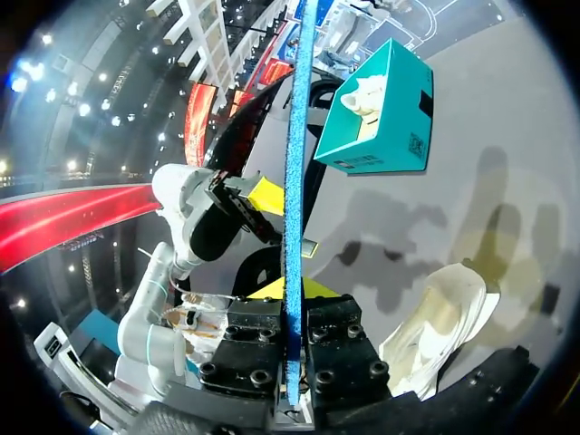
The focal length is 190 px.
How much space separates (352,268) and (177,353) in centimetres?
49.7

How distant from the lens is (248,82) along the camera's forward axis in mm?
5534

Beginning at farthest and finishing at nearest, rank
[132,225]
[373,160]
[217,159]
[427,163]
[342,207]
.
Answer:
[132,225]
[217,159]
[342,207]
[373,160]
[427,163]

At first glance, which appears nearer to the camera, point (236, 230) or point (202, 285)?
point (236, 230)

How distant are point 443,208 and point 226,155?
101.77 inches

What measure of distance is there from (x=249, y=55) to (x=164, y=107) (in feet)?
11.750

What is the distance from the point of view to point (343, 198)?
26.02 inches

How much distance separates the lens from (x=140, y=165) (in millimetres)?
4536

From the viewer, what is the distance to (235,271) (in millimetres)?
2587

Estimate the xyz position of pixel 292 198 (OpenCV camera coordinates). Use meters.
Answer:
(-0.001, -0.004, 0.077)

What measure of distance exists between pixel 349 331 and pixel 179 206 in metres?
0.294

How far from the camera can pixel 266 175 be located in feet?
8.238

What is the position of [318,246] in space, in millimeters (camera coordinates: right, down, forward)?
(96, 147, 740)

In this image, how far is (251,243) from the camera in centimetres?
258.2

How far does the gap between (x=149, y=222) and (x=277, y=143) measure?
5.494 m

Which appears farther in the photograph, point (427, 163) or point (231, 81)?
point (231, 81)

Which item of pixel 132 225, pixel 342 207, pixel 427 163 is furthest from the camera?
pixel 132 225

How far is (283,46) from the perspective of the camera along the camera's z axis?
5225 millimetres

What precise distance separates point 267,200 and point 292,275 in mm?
97

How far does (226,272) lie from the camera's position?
255.9cm

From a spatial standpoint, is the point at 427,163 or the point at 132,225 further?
the point at 132,225

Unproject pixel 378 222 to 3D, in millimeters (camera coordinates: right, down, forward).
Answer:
(204, 34, 433)

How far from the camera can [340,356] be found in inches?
2.19
